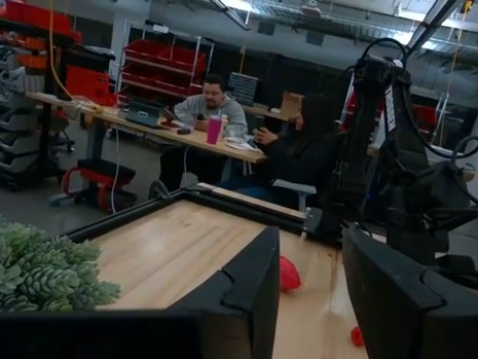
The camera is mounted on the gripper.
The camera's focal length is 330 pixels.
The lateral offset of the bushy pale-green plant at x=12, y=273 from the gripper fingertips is nineteen centimetres left.
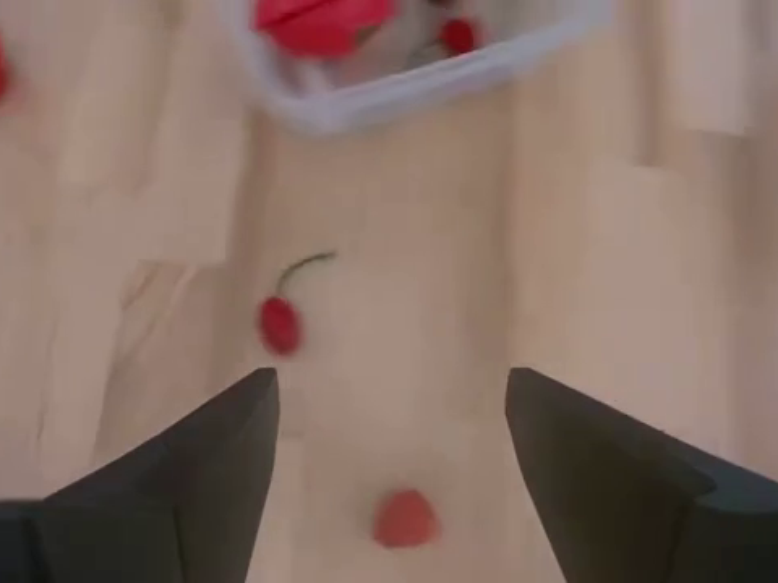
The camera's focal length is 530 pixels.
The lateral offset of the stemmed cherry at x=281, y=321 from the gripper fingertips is four centimetres left.
